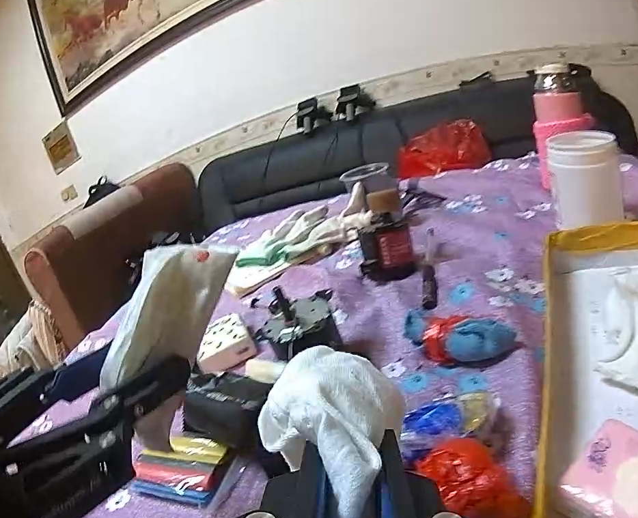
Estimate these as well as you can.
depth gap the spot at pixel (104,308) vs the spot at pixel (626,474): 5 ft
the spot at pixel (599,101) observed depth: 4 ft
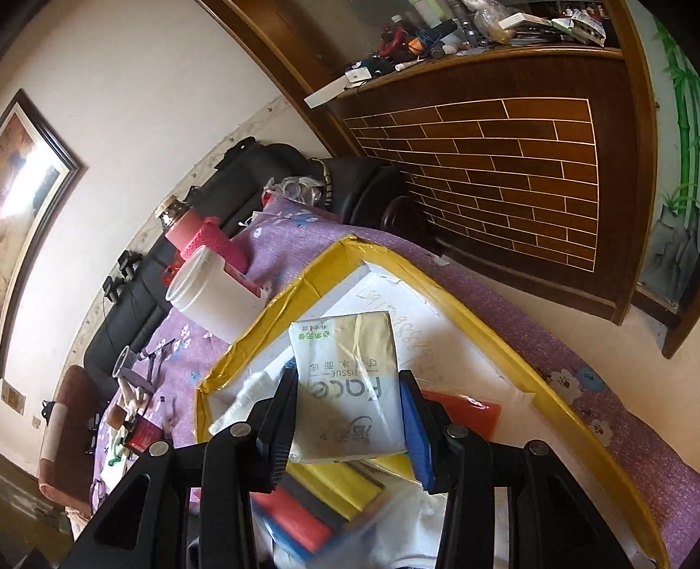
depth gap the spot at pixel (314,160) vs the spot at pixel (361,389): 4 ft
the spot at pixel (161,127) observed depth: 4 ft
